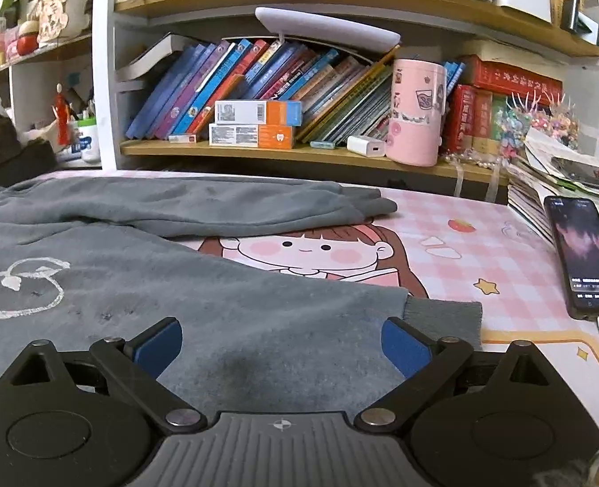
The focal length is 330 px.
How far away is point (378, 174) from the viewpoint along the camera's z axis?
55.5cm

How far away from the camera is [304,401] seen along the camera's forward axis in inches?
6.12

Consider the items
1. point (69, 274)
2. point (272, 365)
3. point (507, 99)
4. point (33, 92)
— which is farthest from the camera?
point (33, 92)

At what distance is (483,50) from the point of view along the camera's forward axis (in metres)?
0.45

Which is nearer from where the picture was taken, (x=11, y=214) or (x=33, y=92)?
(x=11, y=214)

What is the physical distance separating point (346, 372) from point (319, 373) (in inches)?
0.58

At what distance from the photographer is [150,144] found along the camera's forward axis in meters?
0.57

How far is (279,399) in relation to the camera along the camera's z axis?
0.16m

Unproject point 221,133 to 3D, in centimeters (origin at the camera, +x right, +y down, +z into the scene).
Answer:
(-13.1, -18.7, 53.2)

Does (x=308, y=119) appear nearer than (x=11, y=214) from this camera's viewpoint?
No

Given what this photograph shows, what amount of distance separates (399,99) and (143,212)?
388mm

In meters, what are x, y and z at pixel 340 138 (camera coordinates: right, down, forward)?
(0.074, -0.183, 0.558)

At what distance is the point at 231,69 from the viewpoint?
21.06 inches

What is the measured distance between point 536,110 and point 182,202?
0.61 m

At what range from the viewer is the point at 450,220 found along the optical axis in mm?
397

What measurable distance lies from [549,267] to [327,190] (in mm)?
281

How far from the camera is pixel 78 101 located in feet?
2.24

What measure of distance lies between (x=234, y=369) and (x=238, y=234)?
176 mm

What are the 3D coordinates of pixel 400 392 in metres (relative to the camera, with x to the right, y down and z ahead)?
(0.022, 0.032, 0.065)

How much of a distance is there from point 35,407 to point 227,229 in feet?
0.92

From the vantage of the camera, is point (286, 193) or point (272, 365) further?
point (286, 193)

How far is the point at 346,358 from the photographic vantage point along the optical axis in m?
0.18

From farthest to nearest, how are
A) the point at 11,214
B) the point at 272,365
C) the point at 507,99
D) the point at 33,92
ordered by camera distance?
1. the point at 33,92
2. the point at 507,99
3. the point at 11,214
4. the point at 272,365
